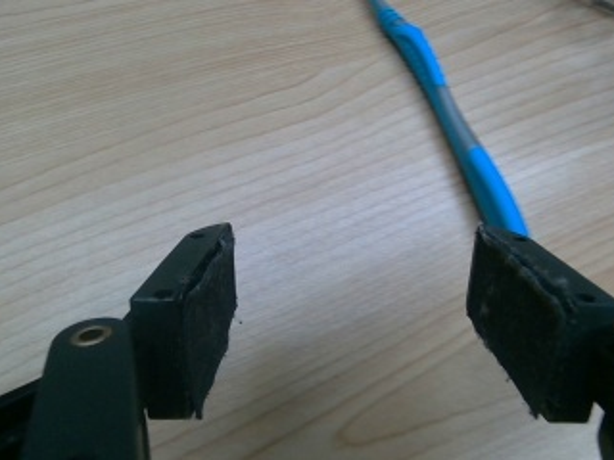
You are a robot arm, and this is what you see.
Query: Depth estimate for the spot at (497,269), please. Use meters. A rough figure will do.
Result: 0.09m.
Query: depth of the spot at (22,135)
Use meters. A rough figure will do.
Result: 0.16m.
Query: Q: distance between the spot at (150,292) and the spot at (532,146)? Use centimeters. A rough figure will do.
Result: 15cm.
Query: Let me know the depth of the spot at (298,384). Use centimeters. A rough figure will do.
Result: 12cm.
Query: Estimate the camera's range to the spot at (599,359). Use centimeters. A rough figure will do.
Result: 7cm.
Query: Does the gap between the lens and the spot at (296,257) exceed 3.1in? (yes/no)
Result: Yes.
